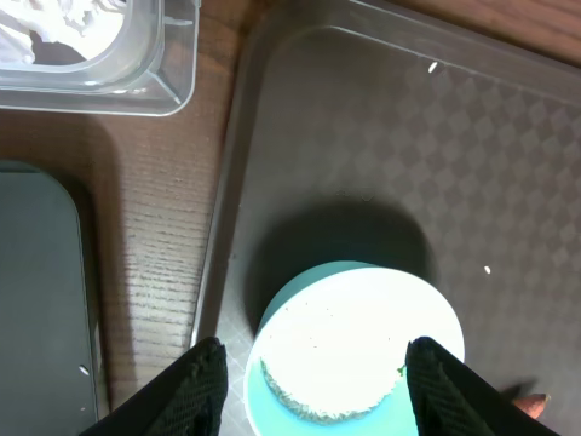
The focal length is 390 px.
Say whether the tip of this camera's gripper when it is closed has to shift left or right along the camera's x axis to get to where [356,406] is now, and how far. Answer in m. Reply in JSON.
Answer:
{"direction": "right", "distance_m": 0.037}

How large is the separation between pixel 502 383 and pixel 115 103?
31.4 centimetres

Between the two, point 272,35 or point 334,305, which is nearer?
point 272,35

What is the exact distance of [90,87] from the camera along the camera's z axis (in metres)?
0.194

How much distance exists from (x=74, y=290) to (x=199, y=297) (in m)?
0.065

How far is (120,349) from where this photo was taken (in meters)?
0.229

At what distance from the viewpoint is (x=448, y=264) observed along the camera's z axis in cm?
25.1

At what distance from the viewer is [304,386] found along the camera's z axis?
23.9cm

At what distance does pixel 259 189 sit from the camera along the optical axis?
220 mm

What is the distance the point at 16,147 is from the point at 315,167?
14.9cm

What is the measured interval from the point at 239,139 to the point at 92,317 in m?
0.126

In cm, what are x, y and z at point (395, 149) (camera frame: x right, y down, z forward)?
(6.2, -4.0, 22.8)

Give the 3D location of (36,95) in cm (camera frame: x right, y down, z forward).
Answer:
(-12.0, -5.8, 19.2)

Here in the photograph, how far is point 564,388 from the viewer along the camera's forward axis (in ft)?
0.961

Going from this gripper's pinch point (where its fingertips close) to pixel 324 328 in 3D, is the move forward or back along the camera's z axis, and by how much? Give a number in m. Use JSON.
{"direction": "forward", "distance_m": 0.138}

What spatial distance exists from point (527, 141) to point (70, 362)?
303 mm

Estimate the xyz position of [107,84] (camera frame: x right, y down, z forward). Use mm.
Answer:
(-89, -65, 195)

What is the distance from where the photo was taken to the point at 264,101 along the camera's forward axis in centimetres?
21.1

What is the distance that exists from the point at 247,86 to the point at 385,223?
11.2cm

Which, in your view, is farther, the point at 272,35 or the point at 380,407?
the point at 380,407

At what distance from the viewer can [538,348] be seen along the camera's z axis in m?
0.280

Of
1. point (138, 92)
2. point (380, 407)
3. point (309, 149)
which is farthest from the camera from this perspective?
point (380, 407)

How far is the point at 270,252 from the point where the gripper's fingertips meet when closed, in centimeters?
13.6

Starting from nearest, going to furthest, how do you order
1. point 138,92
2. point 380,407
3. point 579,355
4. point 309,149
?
point 138,92 < point 309,149 < point 380,407 < point 579,355

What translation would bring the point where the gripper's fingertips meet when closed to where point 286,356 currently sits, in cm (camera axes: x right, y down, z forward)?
(-0.7, 4.8, 13.8)

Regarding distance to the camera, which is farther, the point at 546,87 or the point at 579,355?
the point at 579,355

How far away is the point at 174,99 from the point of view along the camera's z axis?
0.666 feet
